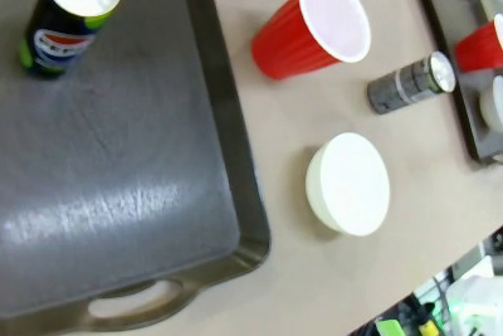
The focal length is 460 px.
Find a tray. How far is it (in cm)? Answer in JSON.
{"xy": [93, 185], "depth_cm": 38.0}
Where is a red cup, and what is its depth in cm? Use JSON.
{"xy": [320, 29], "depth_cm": 45.8}
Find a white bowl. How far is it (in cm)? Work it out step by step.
Pixel: (347, 176)
Endpoints: (347, 132), (347, 233)
Span in pixels = 233 - 132 = 101 px
Real span ≈ 11.6 cm
Depth = focal length * real span / span in pixels = 460 * 11.6 / 101 = 52.8 cm
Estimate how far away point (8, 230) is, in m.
0.332
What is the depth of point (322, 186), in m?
0.484
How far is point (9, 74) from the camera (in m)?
0.352
